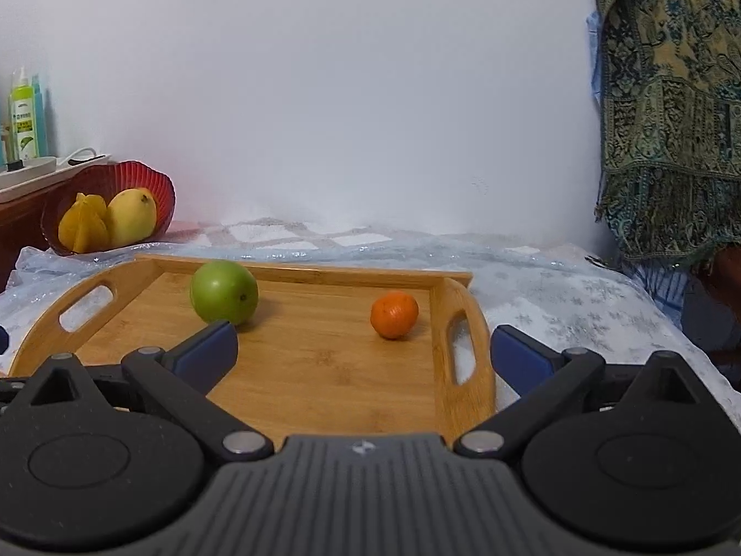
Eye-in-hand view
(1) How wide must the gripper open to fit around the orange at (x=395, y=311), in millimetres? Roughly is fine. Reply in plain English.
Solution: roughly 40 millimetres
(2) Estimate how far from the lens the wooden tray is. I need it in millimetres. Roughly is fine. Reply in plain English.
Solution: That's 292 millimetres.
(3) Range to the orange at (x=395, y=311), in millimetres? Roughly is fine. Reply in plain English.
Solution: It's roughly 315 millimetres from the lens.
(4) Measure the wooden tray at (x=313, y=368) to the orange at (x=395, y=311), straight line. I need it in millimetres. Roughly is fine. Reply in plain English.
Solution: roughly 78 millimetres
